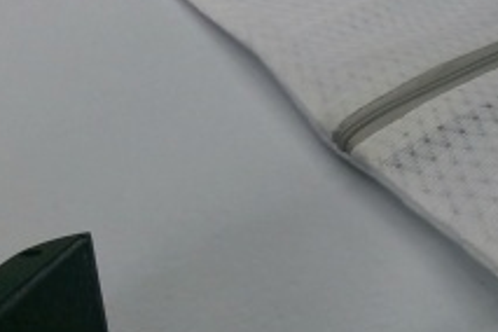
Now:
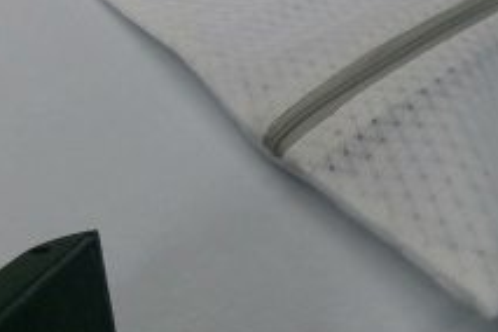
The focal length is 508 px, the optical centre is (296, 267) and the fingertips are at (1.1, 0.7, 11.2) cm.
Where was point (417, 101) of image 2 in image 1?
[482, 114]
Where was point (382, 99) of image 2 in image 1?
[448, 108]
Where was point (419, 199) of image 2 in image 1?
[482, 200]
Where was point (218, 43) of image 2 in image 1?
[293, 44]
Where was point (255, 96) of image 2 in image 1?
[327, 95]
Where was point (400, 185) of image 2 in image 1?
[464, 187]
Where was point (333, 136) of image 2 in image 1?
[401, 137]
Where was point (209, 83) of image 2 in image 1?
[282, 79]
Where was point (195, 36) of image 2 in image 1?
[270, 35]
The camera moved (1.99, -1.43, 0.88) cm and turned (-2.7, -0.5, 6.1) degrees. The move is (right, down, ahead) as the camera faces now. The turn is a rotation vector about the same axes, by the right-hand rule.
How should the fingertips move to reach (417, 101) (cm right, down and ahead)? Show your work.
Match in image 1: (482, 114)
Lens distortion: small
Corrected for the turn = (482, 114) rotated by (2.7, 0.5, -6.1) degrees = (471, 67)
Parallax in x = 471 - 417 = 54 px
Pixels from centre = 471 - 296 = 175 px
Depth = (focal length × move right - pixels from centre × move ahead) / parallax = (508 × 1.99 - 175 × 0.88) / 54 = (1010.92 - 154) / 54 = 856.92 / 54 = 15.9 cm
Right of the camera = (x - centre x) × depth / focal length = (417 - 296) × 15.9 / 508 = 3.8 cm
Down from the camera = (y - centre y) × depth / focal length = (101 - 267) × 15.9 / 508 = -5.2 cm
From the fingertips = (right, down, depth) - fingertips = (3.8, -5.2, 15.9) - (1.1, 0.7, 11.2) = (2.7, -5.9, 4.7) cm
If I closed now, would that point be between the fingertips? no
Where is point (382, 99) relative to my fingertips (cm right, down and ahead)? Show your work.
Match in image 1: (448, 108)
Lens distortion: small
Corrected for the turn = (448, 108) rotated by (2.7, 0.5, -6.1) degrees = (436, 65)
Parallax in x = 436 - 382 = 54 px
Pixels from centre = 436 - 296 = 140 px
Depth = (focal length × move right - pixels from centre × move ahead) / parallax = (508 × 1.99 - 140 × 0.88) / 54 = (1010.92 - 123.2) / 54 = 887.72 / 54 = 16.4 cm
Right of the camera = (x - centre x) × depth / focal length = (382 - 296) × 16.4 / 508 = 2.8 cm
Down from the camera = (y - centre y) × depth / focal length = (99 - 267) × 16.4 / 508 = -5.4 cm
From the fingertips = (right, down, depth) - fingertips = (2.8, -5.4, 16.4) - (1.1, 0.7, 11.2) = (1.7, -6.1, 5.2) cm
If I closed now, would that point be between the fingertips? no
